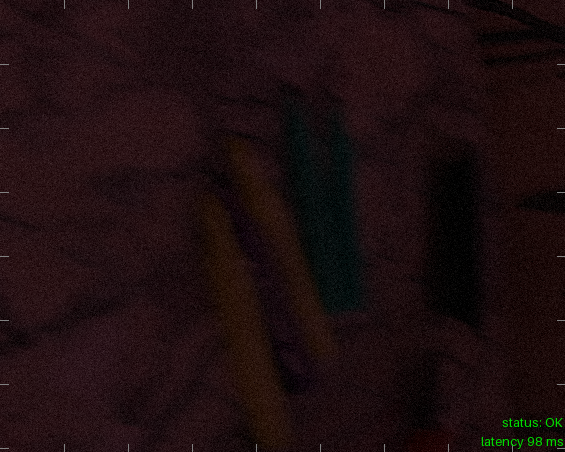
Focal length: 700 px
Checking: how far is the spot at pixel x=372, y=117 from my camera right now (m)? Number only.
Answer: 0.423
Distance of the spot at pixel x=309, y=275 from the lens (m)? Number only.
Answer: 0.344
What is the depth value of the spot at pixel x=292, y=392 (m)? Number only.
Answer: 0.318
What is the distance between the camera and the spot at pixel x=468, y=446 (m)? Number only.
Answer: 0.569
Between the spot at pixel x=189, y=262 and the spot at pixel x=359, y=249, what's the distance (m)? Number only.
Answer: 0.123
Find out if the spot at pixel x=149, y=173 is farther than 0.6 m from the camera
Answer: no
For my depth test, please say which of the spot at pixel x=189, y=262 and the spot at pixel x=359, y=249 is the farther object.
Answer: spot at pixel x=359, y=249
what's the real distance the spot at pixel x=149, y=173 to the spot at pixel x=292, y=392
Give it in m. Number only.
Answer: 0.128
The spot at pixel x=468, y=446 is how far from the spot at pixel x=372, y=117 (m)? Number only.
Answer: 0.318
